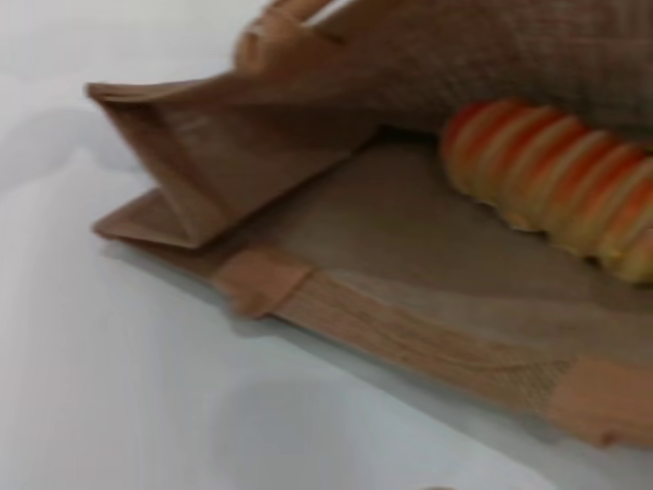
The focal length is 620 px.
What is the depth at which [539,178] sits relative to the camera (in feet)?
0.89

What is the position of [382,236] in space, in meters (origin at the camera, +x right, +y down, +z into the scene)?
(0.023, -0.005, 0.295)

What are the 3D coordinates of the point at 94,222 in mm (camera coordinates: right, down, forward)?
(-130, -13, 340)

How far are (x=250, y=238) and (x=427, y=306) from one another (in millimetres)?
93

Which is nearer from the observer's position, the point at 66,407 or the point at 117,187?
the point at 66,407

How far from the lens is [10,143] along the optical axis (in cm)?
40.2

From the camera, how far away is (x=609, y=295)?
0.850ft

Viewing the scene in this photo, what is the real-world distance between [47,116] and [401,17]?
0.934ft

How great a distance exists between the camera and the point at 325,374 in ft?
0.85

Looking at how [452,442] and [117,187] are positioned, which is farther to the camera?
[117,187]

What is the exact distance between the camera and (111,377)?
0.26 metres

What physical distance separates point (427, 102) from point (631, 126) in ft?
0.32

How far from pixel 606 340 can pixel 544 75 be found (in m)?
0.12

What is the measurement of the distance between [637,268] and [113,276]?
23.8 centimetres

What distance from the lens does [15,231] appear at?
0.34 meters

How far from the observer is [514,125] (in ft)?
0.93

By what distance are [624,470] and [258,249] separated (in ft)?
0.57

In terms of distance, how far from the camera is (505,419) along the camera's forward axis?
0.24 meters

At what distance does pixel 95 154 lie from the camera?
15.36 inches

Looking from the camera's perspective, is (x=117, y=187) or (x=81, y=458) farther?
(x=117, y=187)

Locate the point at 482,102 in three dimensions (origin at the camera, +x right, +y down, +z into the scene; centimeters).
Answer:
(7.3, -7.0, 30.3)
